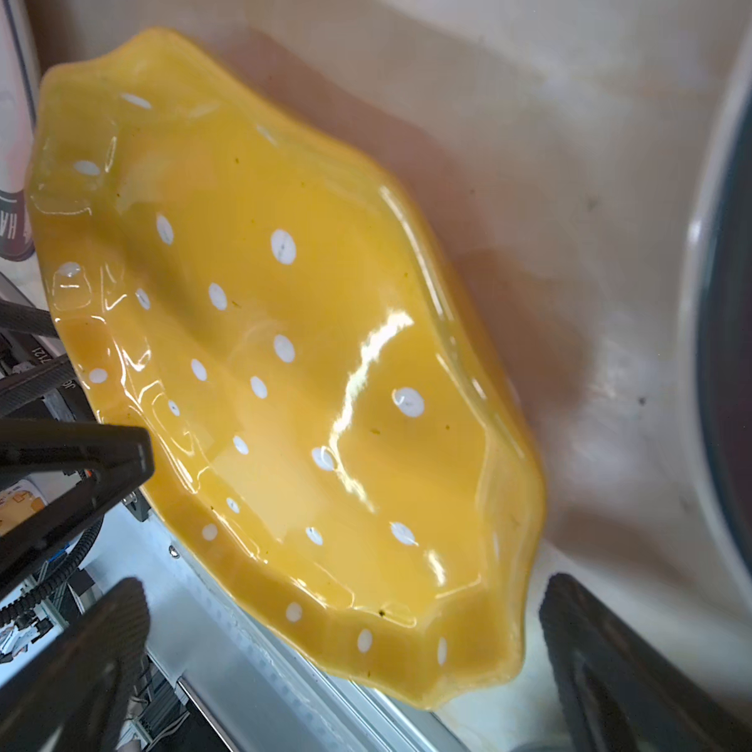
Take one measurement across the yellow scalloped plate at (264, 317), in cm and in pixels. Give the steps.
Physical size ~ 16.4 cm
Edges: (120, 47), (457, 693)
Size in the image = sqrt((457 - 120)**2 + (693 - 47)**2) = 729 px
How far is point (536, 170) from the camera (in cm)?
7.2
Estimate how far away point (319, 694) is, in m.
0.251
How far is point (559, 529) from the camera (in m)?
0.101
